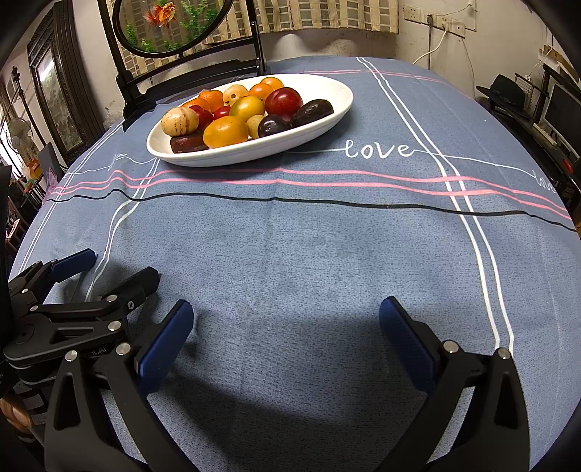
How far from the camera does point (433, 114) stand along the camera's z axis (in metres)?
0.214

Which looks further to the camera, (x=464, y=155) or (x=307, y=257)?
(x=464, y=155)

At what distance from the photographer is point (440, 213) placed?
0.133 metres

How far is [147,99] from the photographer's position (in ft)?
1.305

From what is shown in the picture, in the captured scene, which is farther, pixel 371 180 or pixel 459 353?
pixel 371 180

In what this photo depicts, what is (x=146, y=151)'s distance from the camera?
26.6cm

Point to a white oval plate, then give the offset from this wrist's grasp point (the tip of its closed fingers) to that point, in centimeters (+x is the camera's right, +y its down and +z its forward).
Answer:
[254,153], offset (-2.8, -10.3, 3.9)

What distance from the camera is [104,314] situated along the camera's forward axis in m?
0.081

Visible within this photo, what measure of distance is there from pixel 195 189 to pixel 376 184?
15.6 cm

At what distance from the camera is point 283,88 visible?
0.199m

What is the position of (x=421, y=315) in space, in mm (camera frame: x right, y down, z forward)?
(72, 43, 100)

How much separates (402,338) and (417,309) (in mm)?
34

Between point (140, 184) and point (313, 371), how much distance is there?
0.256m

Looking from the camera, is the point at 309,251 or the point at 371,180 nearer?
the point at 309,251

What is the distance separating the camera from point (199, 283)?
133 millimetres

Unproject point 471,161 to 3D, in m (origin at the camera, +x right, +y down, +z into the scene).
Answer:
(0.182, -0.074, 0.155)

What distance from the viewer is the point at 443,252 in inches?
4.63

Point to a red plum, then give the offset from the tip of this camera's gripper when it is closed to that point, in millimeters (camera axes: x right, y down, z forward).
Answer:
(283, 102), offset (-5, -172, 68)

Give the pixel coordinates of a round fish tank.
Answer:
(167, 21)

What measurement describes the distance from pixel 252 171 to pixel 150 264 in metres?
0.117
